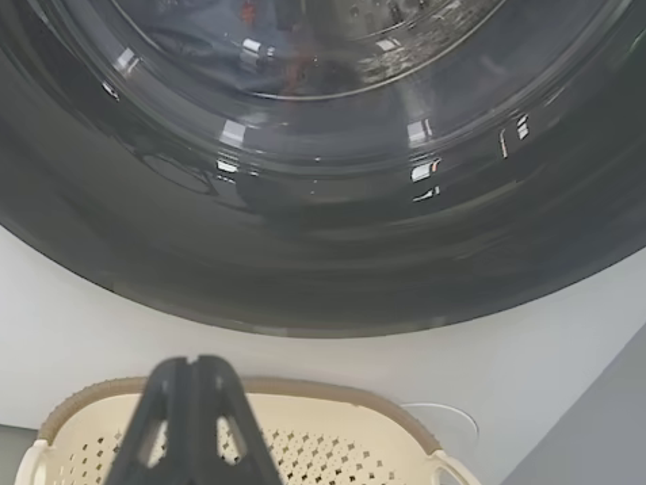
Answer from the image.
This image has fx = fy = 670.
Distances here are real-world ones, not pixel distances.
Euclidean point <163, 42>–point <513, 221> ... 0.220m
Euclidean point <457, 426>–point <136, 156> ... 0.341m
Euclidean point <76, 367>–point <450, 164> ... 0.294m
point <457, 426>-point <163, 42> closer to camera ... Point <163, 42>
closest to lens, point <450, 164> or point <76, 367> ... Point <450, 164>
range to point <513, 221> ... 0.357m
